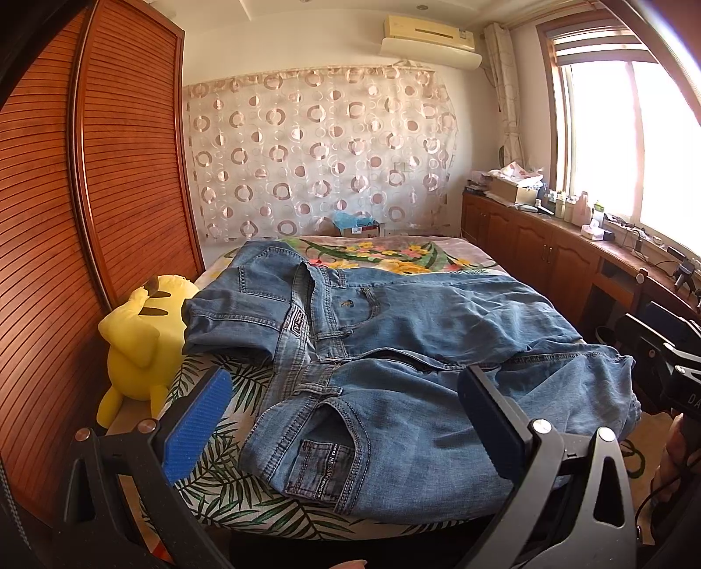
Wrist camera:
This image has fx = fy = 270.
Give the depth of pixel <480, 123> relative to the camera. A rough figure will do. About 176 cm
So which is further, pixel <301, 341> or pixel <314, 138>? Pixel <314, 138>
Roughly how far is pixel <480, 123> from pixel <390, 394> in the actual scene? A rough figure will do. About 243 cm
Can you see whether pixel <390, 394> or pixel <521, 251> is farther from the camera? Pixel <521, 251>
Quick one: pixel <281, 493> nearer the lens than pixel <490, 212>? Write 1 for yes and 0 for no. 1
